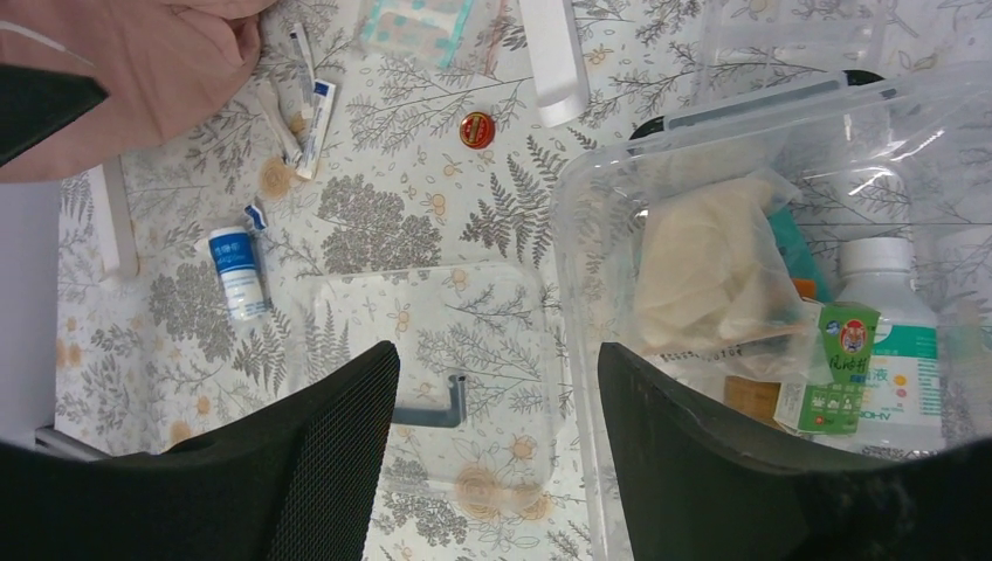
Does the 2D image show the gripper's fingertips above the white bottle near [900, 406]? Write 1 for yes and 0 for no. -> 1.
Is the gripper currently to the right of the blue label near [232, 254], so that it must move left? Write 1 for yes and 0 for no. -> 1
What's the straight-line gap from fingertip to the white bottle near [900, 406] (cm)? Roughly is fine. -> 20 cm.
